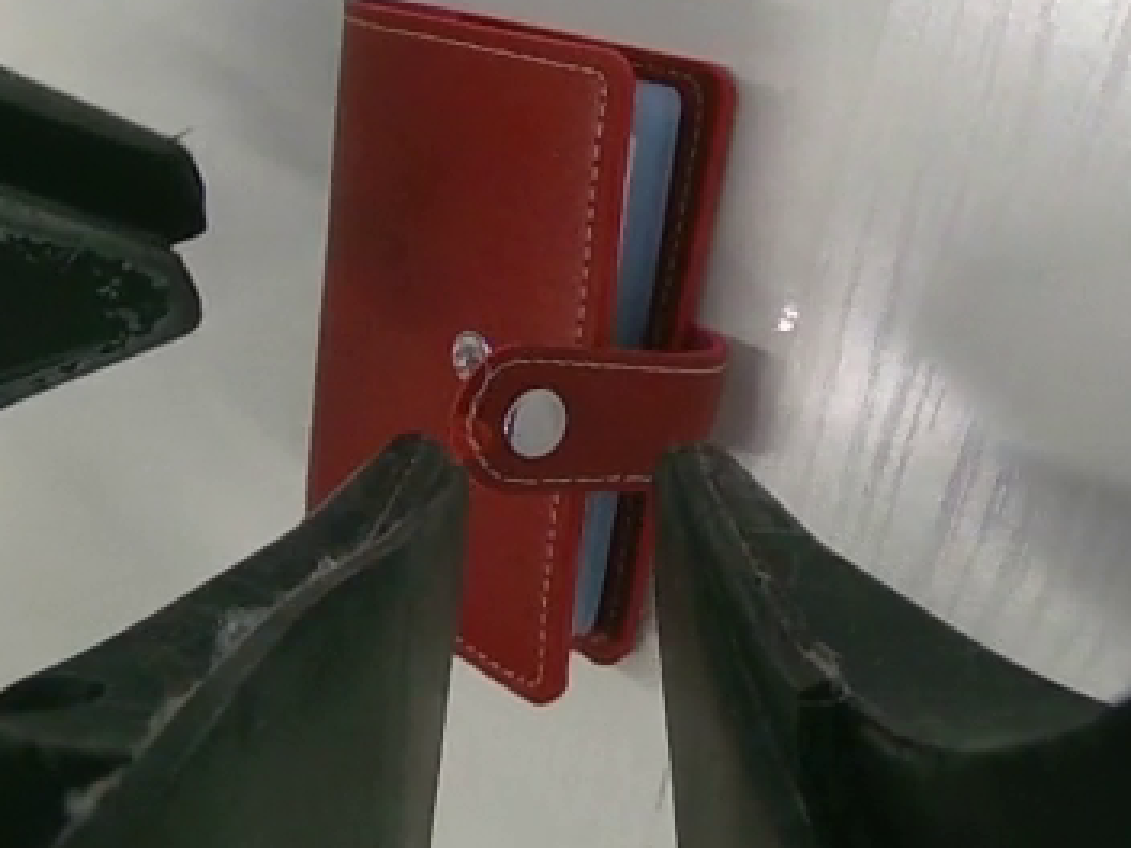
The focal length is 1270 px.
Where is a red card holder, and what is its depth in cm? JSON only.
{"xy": [480, 126], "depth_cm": 19.7}
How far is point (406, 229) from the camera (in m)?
0.213
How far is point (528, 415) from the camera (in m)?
0.180
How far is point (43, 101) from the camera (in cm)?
18.6
